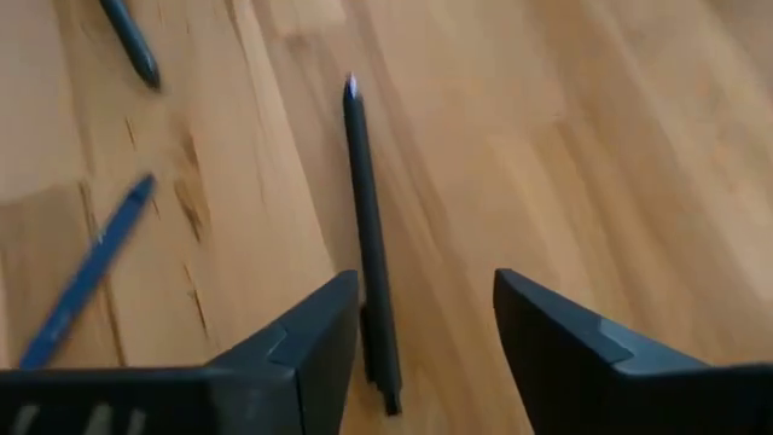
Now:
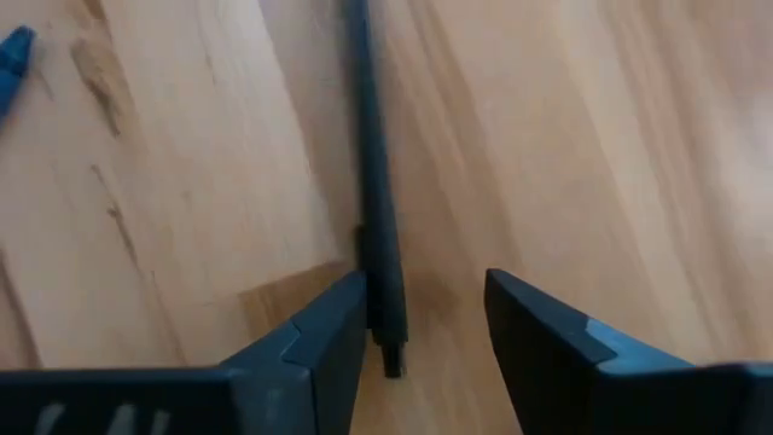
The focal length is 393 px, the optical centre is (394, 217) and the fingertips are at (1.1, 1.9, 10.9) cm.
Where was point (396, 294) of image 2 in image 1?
[390, 346]
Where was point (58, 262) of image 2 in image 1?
[153, 330]
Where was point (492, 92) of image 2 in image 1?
[457, 200]
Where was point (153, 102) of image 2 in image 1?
[224, 218]
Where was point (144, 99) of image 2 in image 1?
[218, 216]
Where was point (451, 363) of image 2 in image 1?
[435, 410]
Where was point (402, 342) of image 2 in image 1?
[398, 388]
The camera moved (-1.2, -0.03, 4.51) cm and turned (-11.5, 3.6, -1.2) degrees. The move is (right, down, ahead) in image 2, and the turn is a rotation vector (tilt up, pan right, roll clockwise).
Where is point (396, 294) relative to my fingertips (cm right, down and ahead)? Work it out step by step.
In image 1: (390, 346)
Lens distortion: small
With the camera's turn undone = (390, 346) rotated by (11.5, -3.6, 1.2) degrees = (364, 263)
Parallax in x = 364 - 396 = -32 px
Pixels from centre = 364 - 394 = -30 px
Depth = (focal length * move right - pixels from centre * move ahead) / parallax = (393 * (-1.2) - (-30) * 4.51) / (-32) = (-471.6 - (-135.3)) / (-32) = -336.3 / (-32) = 10.5 cm
Right of the camera = (x - centre x) * depth / focal length = (396 - 394) * 10.5 / 393 = 0.1 cm
Down from the camera = (y - centre y) * depth / focal length = (294 - 217) * 10.5 / 393 = 2.1 cm
Offset = (right, down, depth) - fingertips = (0.1, 2.1, 10.5) - (1.1, 1.9, 10.9) = (-1.0, 0.2, -0.4) cm
If I closed now, would that point be between the fingertips? yes
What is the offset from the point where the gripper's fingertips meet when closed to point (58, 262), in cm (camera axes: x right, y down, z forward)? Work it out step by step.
In image 1: (153, 330)
Lens distortion: small
With the camera's turn undone = (153, 330) rotated by (11.5, -3.6, 1.2) degrees = (126, 246)
Parallax in x = 126 - 58 = 68 px
Pixels from centre = 126 - 394 = -268 px
Depth = (focal length * move right - pixels from centre * move ahead) / parallax = (393 * (-1.2) - (-268) * 4.51) / 68 = (-471.6 - (-1208.68)) / 68 = 737.08 / 68 = 10.8 cm
Right of the camera: about -9.4 cm
Down from the camera: about 1.3 cm
Offset = (right, down, depth) - fingertips = (-9.4, 1.3, 10.8) - (1.1, 1.9, 10.9) = (-10.5, -0.6, -0.1) cm
If I closed now, would that point be between the fingertips? no
